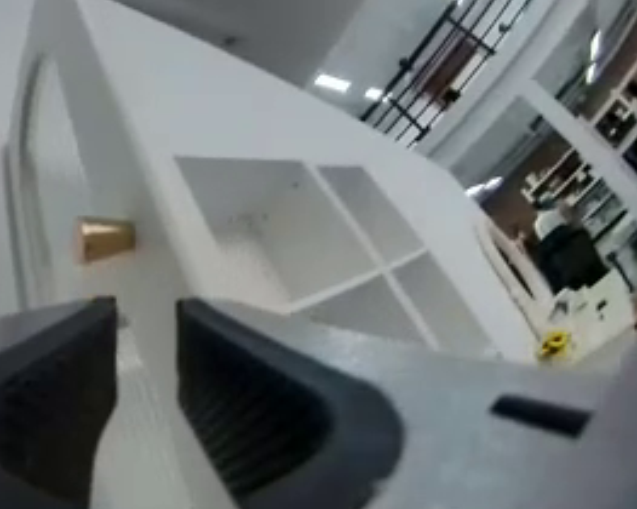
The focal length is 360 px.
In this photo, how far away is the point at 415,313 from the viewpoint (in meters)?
0.843

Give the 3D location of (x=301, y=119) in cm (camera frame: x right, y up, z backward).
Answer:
(-5.6, 64.6, -177.1)

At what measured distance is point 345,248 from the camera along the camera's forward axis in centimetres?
88.5

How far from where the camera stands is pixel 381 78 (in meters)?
5.984

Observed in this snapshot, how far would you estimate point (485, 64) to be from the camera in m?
4.309

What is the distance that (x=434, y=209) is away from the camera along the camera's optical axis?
2.140 m

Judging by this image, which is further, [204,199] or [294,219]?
[294,219]

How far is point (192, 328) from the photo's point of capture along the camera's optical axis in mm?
111

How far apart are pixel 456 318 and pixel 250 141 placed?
0.858m

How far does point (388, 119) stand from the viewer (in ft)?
17.402

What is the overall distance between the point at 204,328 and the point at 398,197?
1.839 meters

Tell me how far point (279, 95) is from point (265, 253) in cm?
114.9

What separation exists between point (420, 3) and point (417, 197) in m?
4.687

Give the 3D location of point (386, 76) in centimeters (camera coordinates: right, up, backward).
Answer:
(130.5, 284.4, -599.5)

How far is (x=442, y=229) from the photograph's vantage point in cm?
201.8

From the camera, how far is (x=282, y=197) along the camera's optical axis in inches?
37.80

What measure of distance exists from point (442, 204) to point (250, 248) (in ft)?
5.398

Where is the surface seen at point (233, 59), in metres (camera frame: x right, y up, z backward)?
(-0.404, 1.046, -1.784)

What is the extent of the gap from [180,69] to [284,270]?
0.954m
